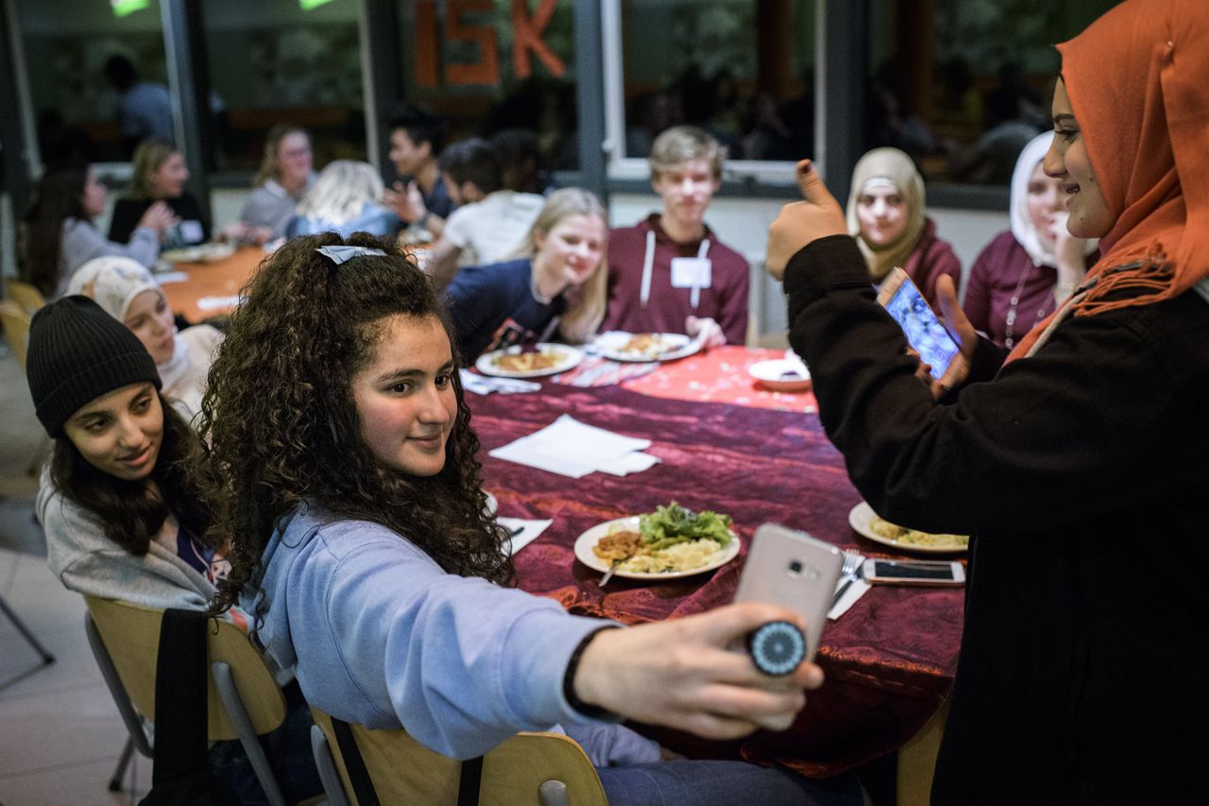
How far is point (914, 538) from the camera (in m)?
2.031
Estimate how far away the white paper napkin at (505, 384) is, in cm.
327.7
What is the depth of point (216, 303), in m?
4.652
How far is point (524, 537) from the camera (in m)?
2.197
